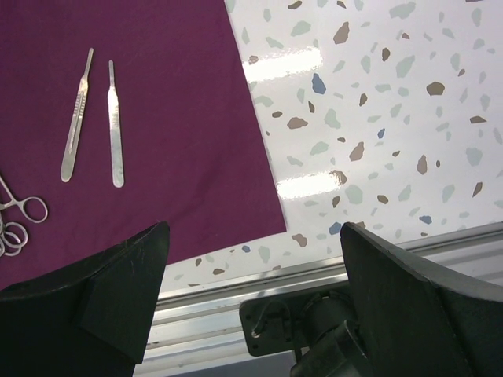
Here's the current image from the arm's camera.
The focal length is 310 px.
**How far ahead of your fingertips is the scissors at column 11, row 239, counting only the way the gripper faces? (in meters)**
Close to 0.091 m.

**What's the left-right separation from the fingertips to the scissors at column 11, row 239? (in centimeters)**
Roughly 26.6 cm left.

